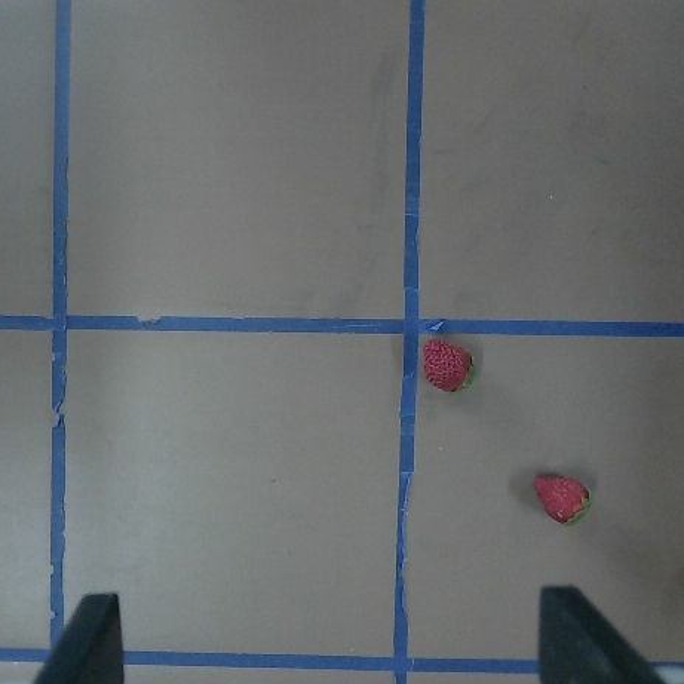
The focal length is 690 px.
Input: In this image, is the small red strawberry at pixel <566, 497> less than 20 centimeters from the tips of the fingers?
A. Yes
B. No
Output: B
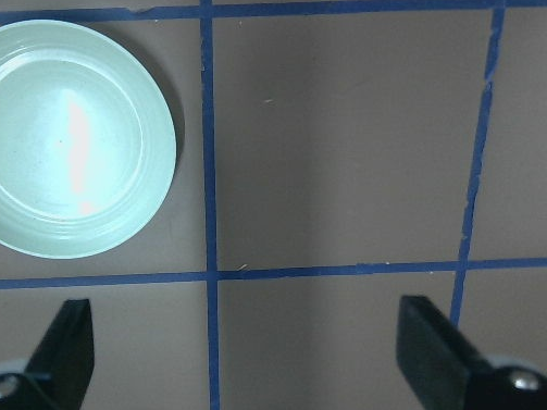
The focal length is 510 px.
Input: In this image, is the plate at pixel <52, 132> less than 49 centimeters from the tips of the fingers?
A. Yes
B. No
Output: A
